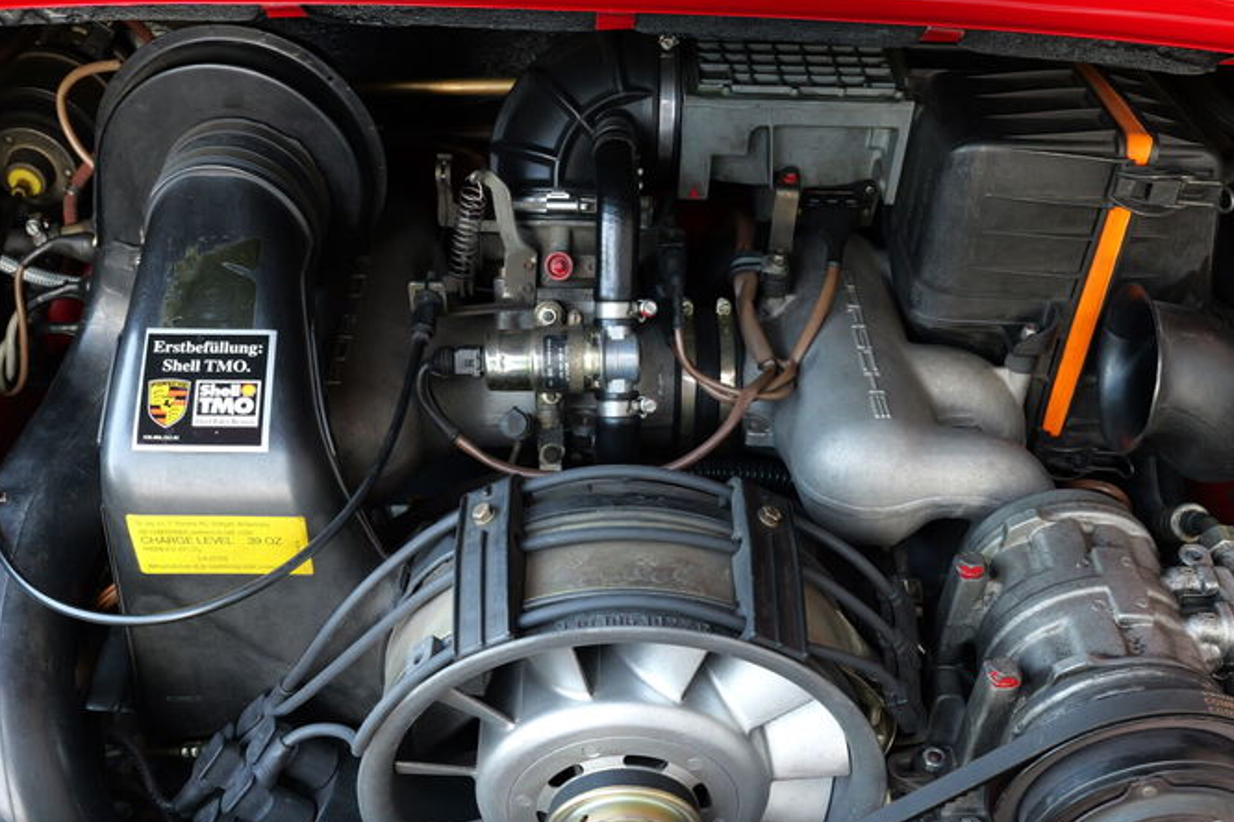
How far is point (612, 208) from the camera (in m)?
0.737
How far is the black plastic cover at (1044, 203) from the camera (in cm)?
82.7
